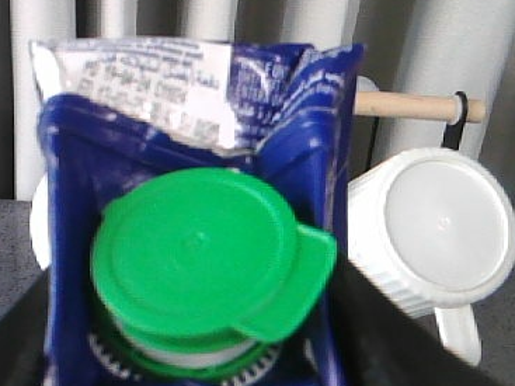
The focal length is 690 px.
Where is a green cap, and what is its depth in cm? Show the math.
Pixel: (195, 264)
Edges: (91, 261), (334, 261)
Apparent span = 334 - 91 = 243 px
Real span: about 3.2 cm
Depth = focal length * real span / apparent span = 690 * 3.2 / 243 = 9.1 cm
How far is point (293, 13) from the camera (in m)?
0.511
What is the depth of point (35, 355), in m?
0.084
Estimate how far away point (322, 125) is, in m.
0.099
